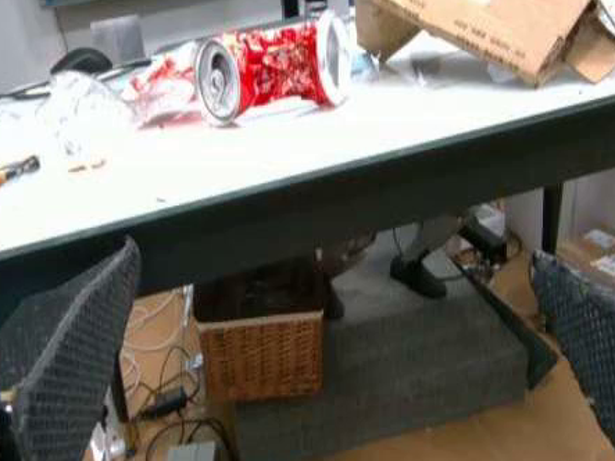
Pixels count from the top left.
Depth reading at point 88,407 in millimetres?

89 mm

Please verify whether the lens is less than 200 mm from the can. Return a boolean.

false

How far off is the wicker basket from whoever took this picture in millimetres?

1082 mm

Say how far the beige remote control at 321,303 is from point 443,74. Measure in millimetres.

not in frame

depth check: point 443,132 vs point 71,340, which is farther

point 443,132

